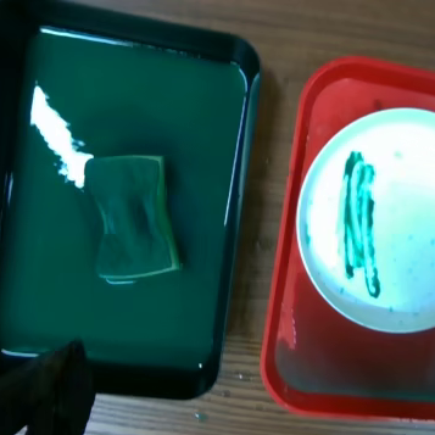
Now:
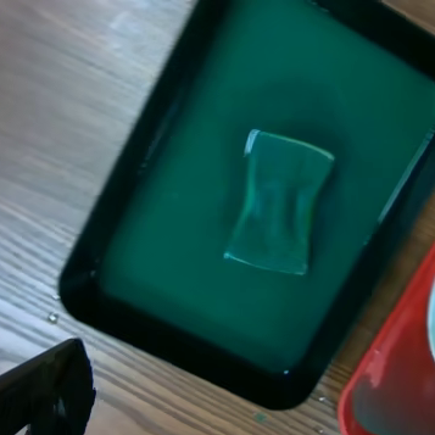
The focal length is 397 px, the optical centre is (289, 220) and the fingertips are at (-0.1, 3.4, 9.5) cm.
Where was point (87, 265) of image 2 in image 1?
out of view
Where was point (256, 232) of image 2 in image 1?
[115, 247]
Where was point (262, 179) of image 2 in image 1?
[102, 200]
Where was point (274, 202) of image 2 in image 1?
[120, 215]
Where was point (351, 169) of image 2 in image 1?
[187, 164]
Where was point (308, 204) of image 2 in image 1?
[155, 205]
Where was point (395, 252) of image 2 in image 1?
[249, 219]
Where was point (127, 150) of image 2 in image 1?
out of view
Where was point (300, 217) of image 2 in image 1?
[152, 219]
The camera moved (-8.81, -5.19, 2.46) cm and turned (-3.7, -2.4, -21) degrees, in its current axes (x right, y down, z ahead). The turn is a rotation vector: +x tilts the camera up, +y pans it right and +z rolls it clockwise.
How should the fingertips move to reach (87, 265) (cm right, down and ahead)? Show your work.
In image 1: out of view, so can't triangulate
Depth by eye ≈ 27.8 cm
Right of the camera ≈ -14.3 cm
Down from the camera ≈ 3.1 cm
From the fingertips = (right, down, depth) - fingertips = (-14.3, 3.1, 27.8) - (-0.1, 3.4, 9.5) = (-14.2, -0.3, 18.3) cm
Between the fingers? no
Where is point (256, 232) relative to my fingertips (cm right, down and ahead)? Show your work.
In image 1: (115, 247)
Lens distortion: small
Corrected for the turn = (115, 247) rotated by (3.7, 2.4, 21) degrees = (140, 161)
Parallax in x = 140 - 256 = -116 px
Pixels from centre = 140 - 289 = -149 px
Depth = (focal length × move right - pixels from centre × move ahead) / parallax = (397 × (-8.81) - (-149) × 2.46) / (-116) = (-3497.57 - (-366.54)) / (-116) = -3131.03 / (-116) = 27.0 cm
Right of the camera = (x - centre x) × depth / focal length = (256 - 289) × 27.0 / 397 = -2.2 cm
Down from the camera = (y - centre y) × depth / focal length = (232 - 220) × 27.0 / 397 = 0.8 cm
From the fingertips = (right, down, depth) - fingertips = (-2.2, 0.8, 27.0) - (-0.1, 3.4, 9.5) = (-2.1, -2.6, 17.5) cm
Between the fingers? no
